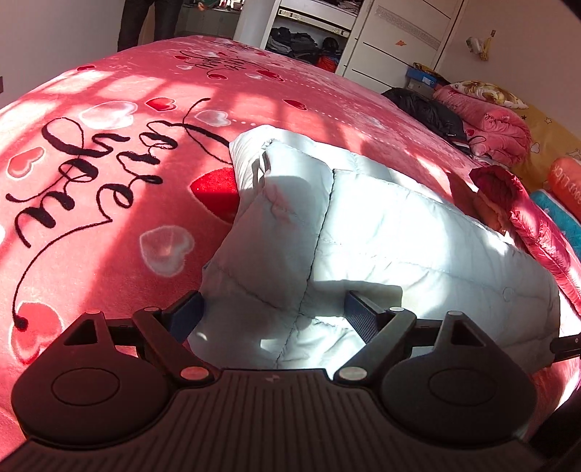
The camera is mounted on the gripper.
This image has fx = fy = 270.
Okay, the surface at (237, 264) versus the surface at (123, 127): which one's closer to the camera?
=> The surface at (237, 264) sits closer.
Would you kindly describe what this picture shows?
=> A pale, puffy folded item lies on a bed with red patterned bedding, with a black gripper in the foreground and storage furniture and more bedding behind.
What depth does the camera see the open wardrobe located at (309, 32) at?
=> The open wardrobe located at (309, 32) sits about 1999 millimetres away.
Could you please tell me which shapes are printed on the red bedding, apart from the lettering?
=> Hearts
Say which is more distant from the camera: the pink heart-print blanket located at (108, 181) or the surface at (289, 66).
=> It would be the surface at (289, 66).
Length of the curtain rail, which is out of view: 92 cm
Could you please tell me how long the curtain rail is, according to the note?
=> 92 cm
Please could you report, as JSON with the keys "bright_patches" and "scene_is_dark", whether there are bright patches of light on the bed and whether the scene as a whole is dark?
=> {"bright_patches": true, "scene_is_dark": false}
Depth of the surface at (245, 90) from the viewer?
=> Looks like 491 millimetres.
